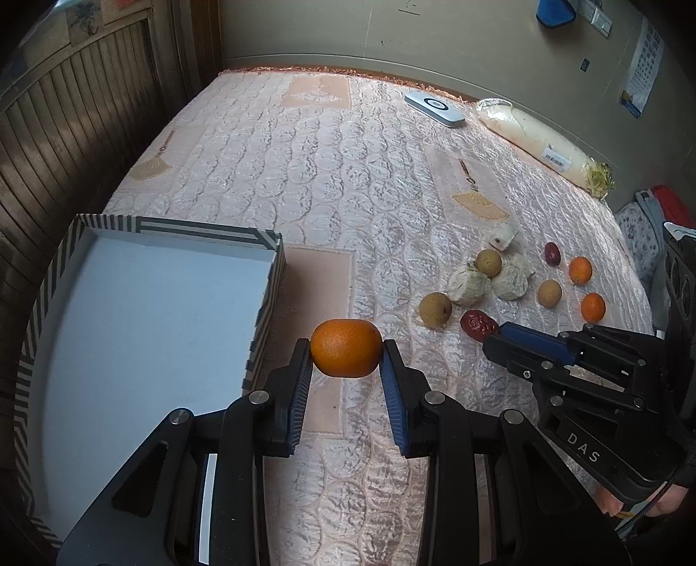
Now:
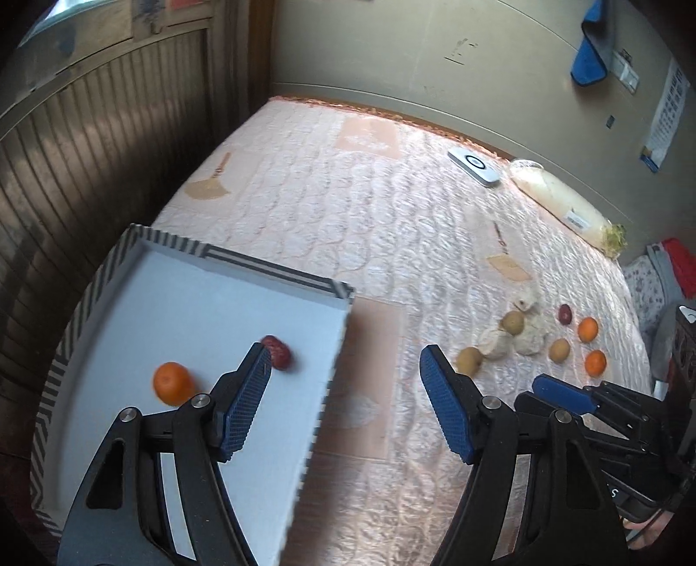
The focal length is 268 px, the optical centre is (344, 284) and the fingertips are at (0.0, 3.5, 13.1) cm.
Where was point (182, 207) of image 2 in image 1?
[127, 190]
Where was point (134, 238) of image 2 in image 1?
[81, 228]
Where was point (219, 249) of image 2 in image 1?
[148, 219]
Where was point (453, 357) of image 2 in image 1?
[416, 306]
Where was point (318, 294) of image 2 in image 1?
[246, 248]
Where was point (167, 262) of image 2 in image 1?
[113, 244]
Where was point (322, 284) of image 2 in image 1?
[249, 236]
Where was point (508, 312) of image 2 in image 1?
[481, 251]
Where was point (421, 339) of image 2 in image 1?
[375, 288]
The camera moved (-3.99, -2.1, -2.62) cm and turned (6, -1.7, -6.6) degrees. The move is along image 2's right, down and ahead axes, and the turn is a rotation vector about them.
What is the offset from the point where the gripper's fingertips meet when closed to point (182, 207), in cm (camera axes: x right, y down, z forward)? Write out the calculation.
Match in image 1: (127, 190)
Lens distortion: too large to triangulate
Depth ≈ 26.4 cm
Right of the camera ≈ -18.9 cm
Down from the camera ≈ -9.0 cm
Offset = (right, down, depth) - fingertips = (-18.9, -9.0, 26.4) - (0.0, 3.5, 13.1) = (-18.9, -12.5, 13.3) cm
Between the fingers? no
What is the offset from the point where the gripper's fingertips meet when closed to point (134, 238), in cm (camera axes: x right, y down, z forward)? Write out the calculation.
Match in image 1: (81, 228)
Lens distortion: too large to triangulate
Depth ≈ 20.3 cm
Right of the camera ≈ -20.8 cm
Down from the camera ≈ -4.5 cm
Offset = (right, down, depth) - fingertips = (-20.8, -4.5, 20.3) - (0.0, 3.5, 13.1) = (-20.8, -8.0, 7.2) cm
Between the fingers? no
